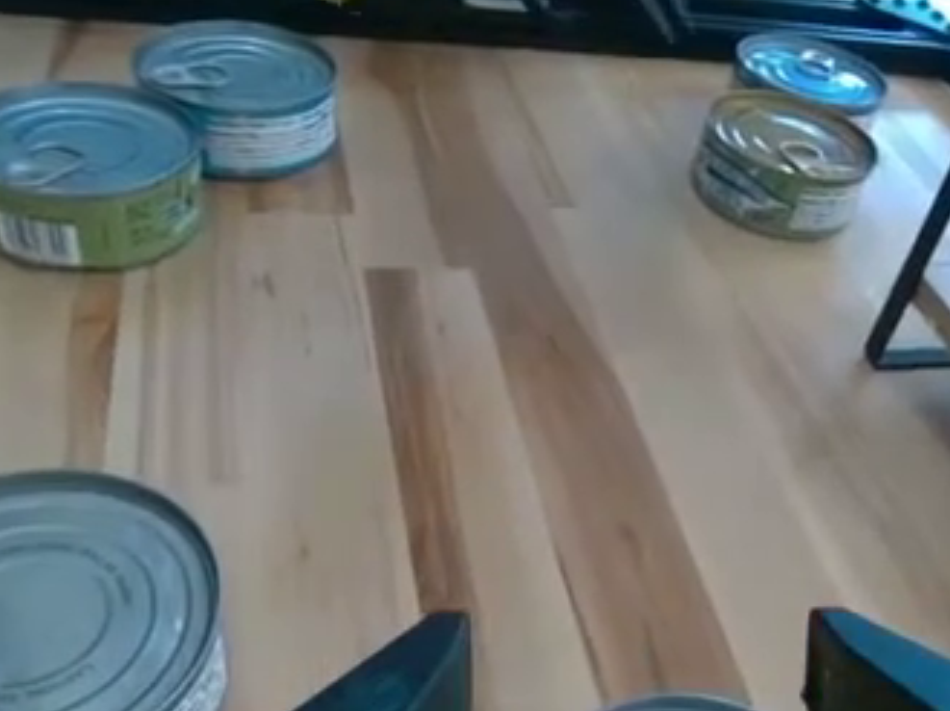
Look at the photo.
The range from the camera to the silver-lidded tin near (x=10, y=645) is 20.6 cm.
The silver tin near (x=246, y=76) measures 6.6 cm across.
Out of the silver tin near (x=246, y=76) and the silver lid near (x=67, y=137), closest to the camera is the silver lid.
